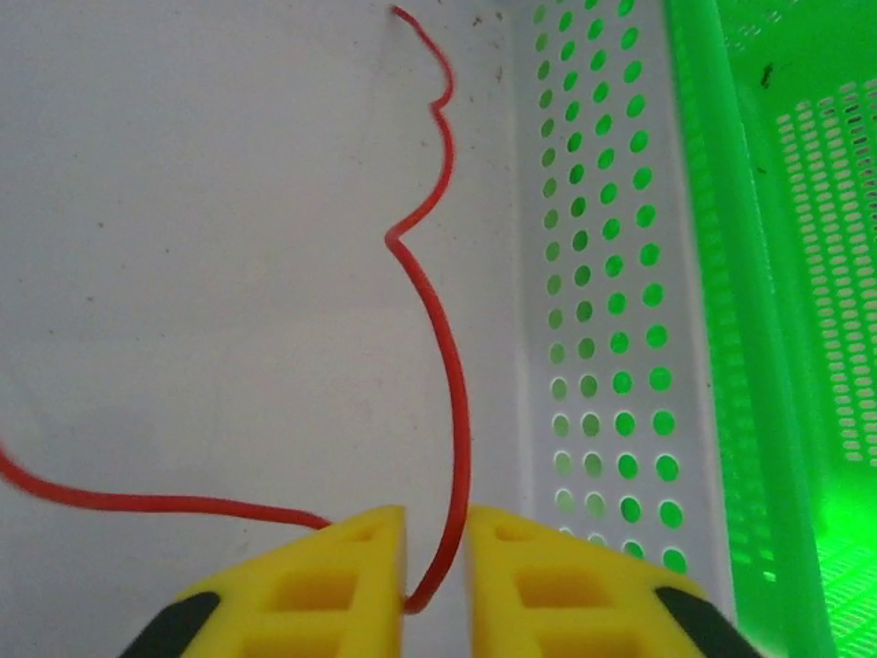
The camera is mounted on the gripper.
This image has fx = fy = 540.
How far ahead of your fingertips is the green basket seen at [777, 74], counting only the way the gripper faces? That'd be 33.6 centimetres.
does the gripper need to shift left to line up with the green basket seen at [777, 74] No.
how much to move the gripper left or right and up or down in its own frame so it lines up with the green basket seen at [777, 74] Move the gripper 23.8 centimetres to the right and 7.0 centimetres up.
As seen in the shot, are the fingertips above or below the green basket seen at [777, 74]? The fingertips appear below the green basket seen at [777, 74] in the shot.
